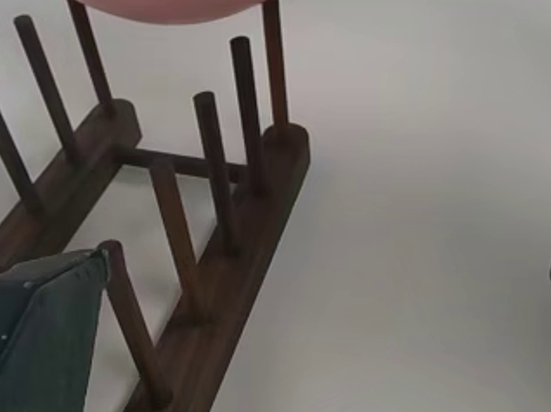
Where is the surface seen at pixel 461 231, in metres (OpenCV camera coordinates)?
(0.080, 0.011, 0.294)

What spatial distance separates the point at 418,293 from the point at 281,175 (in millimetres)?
80

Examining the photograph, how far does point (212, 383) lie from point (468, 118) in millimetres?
193

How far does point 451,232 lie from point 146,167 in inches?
5.80

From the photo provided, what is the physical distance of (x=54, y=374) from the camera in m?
0.078

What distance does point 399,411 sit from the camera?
0.237 meters

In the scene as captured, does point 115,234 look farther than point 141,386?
Yes

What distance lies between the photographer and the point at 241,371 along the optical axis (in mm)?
254

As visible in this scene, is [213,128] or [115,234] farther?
[115,234]

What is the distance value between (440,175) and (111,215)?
155 millimetres

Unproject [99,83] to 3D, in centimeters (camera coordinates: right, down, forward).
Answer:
(-8.5, -5.9, 33.1)

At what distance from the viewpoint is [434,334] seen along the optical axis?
258 millimetres

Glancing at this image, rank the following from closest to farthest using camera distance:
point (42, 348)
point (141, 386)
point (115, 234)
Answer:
point (42, 348)
point (141, 386)
point (115, 234)

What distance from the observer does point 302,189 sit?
0.321m

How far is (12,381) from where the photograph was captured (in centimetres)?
6.7

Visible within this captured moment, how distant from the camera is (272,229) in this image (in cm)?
28.7

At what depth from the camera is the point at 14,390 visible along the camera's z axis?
6.8cm

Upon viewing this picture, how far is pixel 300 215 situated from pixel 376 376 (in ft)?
0.291

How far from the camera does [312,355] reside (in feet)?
0.842

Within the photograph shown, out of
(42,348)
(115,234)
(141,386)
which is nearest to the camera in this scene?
(42,348)

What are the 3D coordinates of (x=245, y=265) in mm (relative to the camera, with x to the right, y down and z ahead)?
(-12, 24, 270)

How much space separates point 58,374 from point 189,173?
24.8 cm
